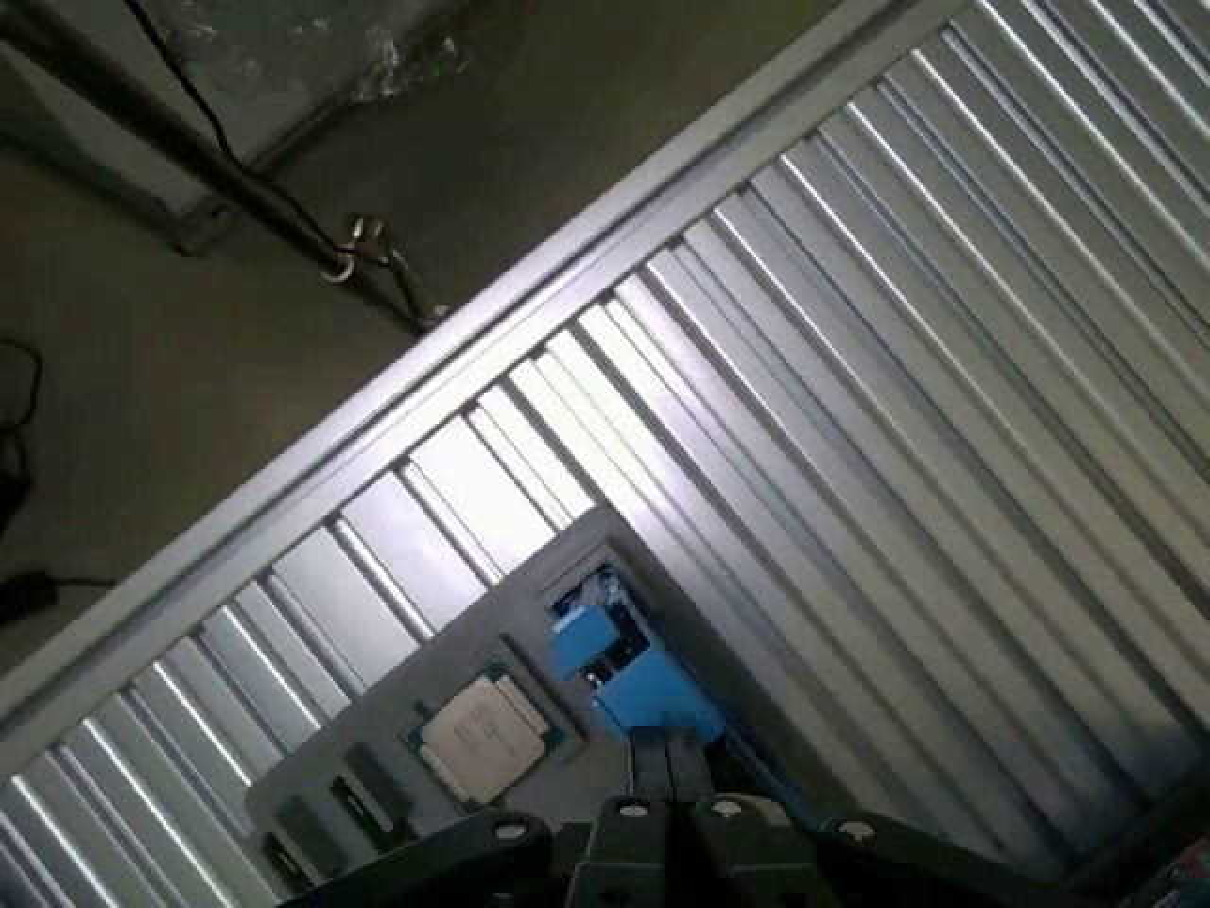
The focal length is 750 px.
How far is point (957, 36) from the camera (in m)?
0.343
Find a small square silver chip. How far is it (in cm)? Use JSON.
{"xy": [483, 731], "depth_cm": 30.3}
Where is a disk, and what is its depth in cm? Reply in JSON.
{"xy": [634, 683], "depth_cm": 16.8}
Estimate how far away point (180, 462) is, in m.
1.173
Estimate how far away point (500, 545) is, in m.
0.330
